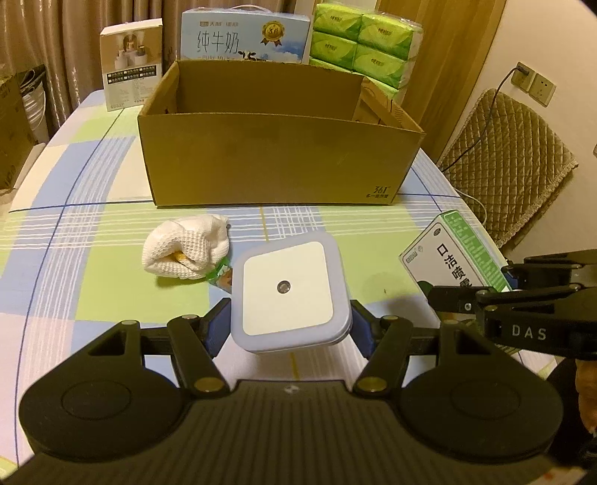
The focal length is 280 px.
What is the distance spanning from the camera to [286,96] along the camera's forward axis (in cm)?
44.5

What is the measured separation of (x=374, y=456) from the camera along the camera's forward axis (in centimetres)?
3.8

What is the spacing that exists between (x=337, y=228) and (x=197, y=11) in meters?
0.533

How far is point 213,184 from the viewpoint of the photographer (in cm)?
31.3

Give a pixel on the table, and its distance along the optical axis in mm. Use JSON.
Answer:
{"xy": [93, 298], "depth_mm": 230}

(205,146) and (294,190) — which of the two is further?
(294,190)

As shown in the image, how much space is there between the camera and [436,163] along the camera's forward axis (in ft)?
3.435

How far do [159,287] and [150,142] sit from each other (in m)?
0.150

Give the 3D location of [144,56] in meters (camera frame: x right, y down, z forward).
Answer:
(-0.295, -0.366, 0.415)

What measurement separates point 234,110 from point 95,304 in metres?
0.381

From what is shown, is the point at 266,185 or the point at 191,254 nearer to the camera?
the point at 191,254

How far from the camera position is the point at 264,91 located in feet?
1.414

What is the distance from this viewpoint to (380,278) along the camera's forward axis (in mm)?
311

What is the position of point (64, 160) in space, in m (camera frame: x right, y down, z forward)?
(-0.394, -0.134, 0.351)

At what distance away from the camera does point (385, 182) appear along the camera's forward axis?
0.361 meters

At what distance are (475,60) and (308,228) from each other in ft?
3.102

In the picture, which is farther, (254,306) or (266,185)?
(266,185)

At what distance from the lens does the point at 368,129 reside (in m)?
0.288
